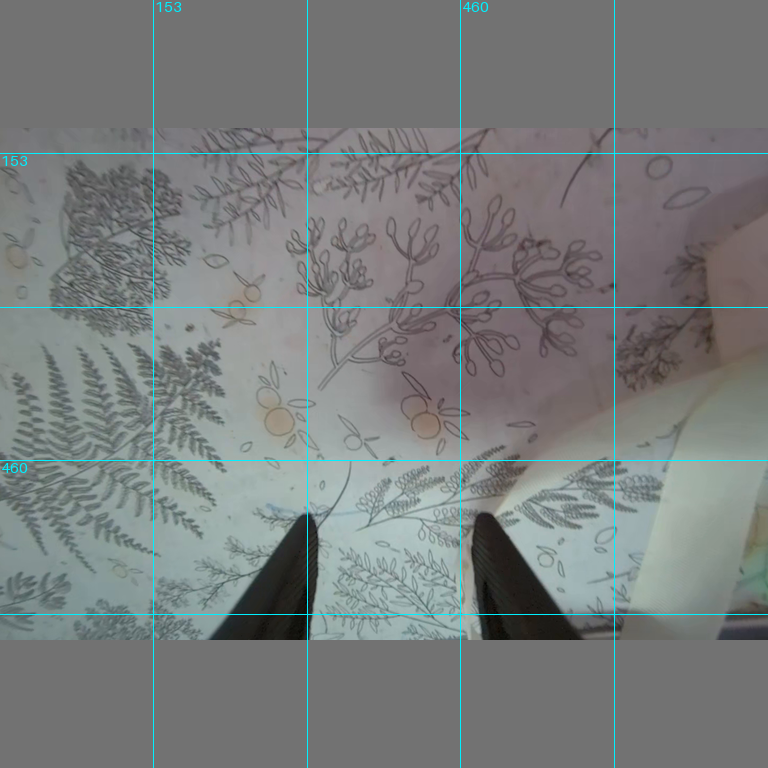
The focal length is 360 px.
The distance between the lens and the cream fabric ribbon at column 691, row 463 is 11.6 cm.
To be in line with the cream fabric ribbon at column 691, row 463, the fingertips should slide 9.7 cm to the right.
